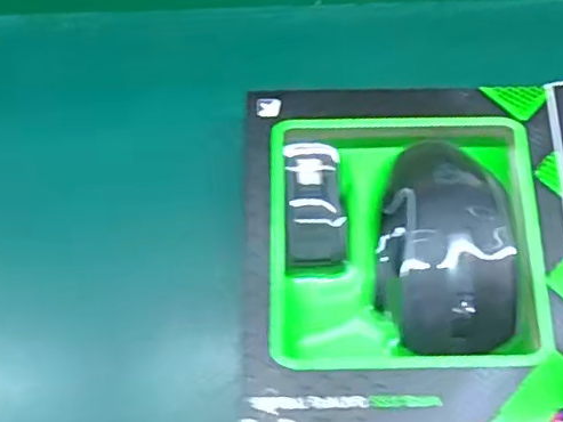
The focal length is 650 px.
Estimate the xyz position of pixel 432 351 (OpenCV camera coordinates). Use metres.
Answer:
(0.075, 0.070, 0.318)

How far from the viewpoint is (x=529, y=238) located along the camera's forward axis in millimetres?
308

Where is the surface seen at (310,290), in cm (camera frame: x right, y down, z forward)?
(1.5, 4.2, 34.4)

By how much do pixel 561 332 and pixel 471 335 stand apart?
0.137 ft

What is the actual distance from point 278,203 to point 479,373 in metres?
0.12

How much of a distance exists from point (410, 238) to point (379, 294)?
0.118 feet

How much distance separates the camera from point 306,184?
33.6 cm

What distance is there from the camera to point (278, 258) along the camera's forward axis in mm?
309

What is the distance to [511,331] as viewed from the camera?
12.29 inches

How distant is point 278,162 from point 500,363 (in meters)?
0.14

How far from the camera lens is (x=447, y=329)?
313mm

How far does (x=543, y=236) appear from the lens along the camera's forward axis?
30.7 cm

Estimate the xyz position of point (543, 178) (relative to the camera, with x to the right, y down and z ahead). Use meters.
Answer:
(0.131, -0.016, 0.318)

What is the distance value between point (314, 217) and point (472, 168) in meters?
0.09

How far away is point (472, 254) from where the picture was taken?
0.31m

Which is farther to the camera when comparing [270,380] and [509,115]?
[509,115]

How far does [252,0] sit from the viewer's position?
2.026 feet

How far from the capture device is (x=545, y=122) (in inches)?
12.79

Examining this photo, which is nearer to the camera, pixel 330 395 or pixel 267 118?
pixel 330 395

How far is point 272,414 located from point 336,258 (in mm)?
91

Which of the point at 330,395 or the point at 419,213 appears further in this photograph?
the point at 419,213
